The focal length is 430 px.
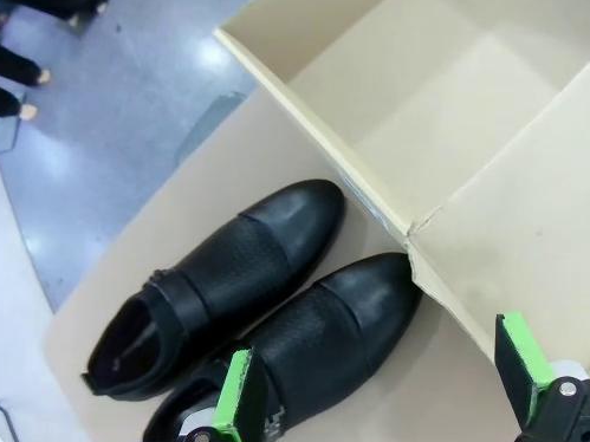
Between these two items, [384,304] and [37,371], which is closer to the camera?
[384,304]

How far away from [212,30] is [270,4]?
4.833 ft

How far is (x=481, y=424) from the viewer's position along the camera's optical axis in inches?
12.16

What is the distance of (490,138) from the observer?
34.1 cm

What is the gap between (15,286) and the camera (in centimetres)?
178.5

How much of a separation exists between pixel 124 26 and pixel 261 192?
1.856m

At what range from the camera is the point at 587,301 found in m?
0.257

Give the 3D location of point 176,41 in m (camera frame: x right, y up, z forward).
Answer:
(-0.505, 0.761, 1.674)

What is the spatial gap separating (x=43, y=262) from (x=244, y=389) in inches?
79.48

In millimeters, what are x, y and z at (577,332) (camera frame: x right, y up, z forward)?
(211, -83, 264)

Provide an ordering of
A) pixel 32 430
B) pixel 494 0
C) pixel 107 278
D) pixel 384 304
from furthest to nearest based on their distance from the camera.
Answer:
pixel 32 430 > pixel 107 278 > pixel 494 0 > pixel 384 304

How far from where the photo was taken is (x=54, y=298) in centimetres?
169.7

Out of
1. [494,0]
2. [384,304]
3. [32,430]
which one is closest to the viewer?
[384,304]

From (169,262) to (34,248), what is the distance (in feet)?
5.816

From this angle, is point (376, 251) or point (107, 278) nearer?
point (376, 251)

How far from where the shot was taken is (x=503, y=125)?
338mm

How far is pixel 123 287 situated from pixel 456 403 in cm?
35.9

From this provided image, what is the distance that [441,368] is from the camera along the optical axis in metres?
0.329

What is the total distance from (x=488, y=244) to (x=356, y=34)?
258 mm

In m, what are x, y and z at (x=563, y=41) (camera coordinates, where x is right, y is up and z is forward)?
(0.253, 0.172, 0.327)

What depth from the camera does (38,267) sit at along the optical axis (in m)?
1.769

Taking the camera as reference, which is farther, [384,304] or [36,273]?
[36,273]

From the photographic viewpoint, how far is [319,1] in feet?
1.125
